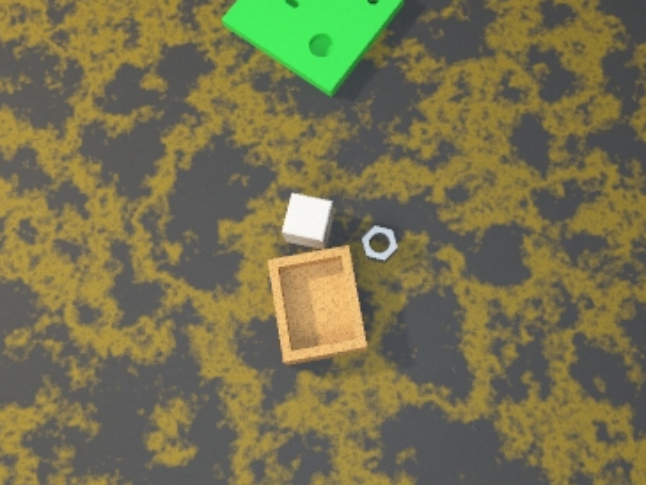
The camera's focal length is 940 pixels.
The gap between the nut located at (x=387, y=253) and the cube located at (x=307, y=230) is 3 centimeters.
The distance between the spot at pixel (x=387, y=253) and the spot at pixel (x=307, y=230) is 7 centimeters.
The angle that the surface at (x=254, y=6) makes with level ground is 0°.
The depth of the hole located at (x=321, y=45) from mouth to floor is 1 centimeter.
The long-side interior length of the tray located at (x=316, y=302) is 7 centimeters.
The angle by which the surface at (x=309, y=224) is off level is 0°.
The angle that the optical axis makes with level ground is 75°.
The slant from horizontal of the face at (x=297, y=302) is 0°.
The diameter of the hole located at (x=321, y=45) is 2 centimeters.
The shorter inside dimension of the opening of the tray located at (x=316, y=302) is 5 centimeters.
